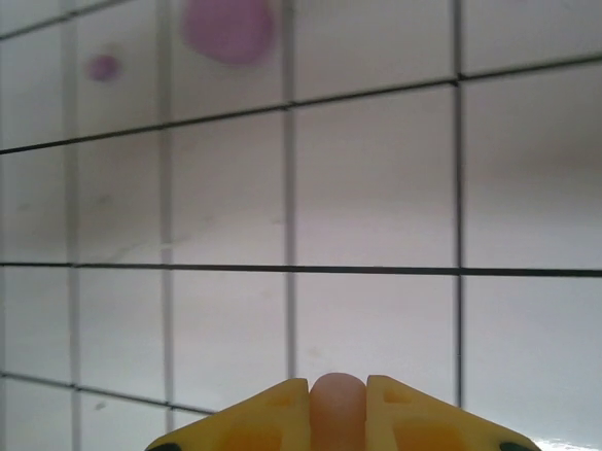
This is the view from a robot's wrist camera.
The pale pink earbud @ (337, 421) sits 0.5 in from the gripper's fingertips.
